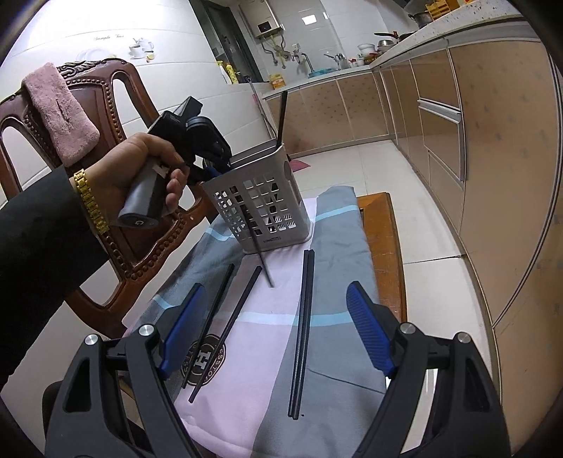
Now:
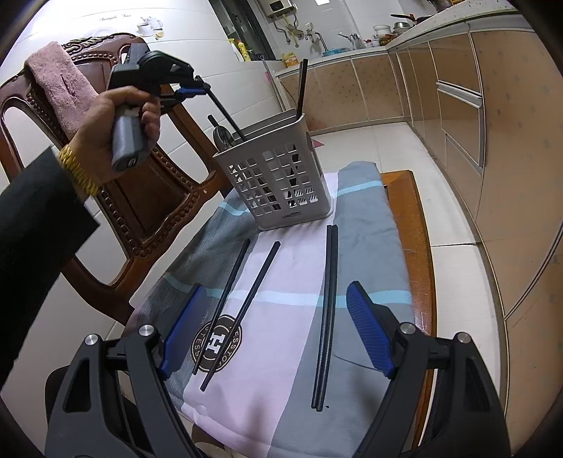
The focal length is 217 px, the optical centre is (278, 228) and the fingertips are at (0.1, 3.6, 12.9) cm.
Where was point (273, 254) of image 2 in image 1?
[255, 277]
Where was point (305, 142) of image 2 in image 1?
[282, 171]
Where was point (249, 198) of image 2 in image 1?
[233, 223]
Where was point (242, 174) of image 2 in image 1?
[227, 201]
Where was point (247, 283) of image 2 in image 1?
[230, 304]
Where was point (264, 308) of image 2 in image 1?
[246, 327]
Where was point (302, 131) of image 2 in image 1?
[281, 160]
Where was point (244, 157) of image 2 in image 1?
[227, 185]
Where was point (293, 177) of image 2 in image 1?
[272, 204]
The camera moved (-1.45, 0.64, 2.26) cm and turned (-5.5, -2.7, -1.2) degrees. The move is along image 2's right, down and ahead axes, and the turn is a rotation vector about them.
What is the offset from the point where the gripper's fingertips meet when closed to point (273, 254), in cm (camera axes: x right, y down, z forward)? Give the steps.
Same point in image 1: (255, 277)
Lens distortion: small
Without the rotation = (255, 277) rotated by (5.5, 2.7, 1.2) degrees = (265, 255)
Parallax in x = 265 - 273 = -8 px, too small to triangulate
Depth by eye: about 31.7 cm
Right of the camera = (x - centre x) * depth / focal length = (273 - 278) * 31.7 / 217 = -0.7 cm
Down from the camera = (y - centre y) * depth / focal length = (254 - 228) * 31.7 / 217 = 3.8 cm
Offset = (right, down, depth) - fingertips = (-0.7, 3.8, 31.7) - (0.1, 3.6, 12.9) = (-0.8, 0.2, 18.8) cm
Would closing now pinch that exact spot? no
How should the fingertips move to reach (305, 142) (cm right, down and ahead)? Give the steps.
Same point in image 1: (282, 171)
Lens distortion: too large to triangulate
Depth by eye: about 26.8 cm
Right of the camera: about 3.5 cm
Down from the camera: about -11.3 cm
Offset = (right, down, depth) - fingertips = (3.5, -11.3, 26.8) - (0.1, 3.6, 12.9) = (3.4, -14.9, 13.9) cm
Would closing now pinch that exact spot? no
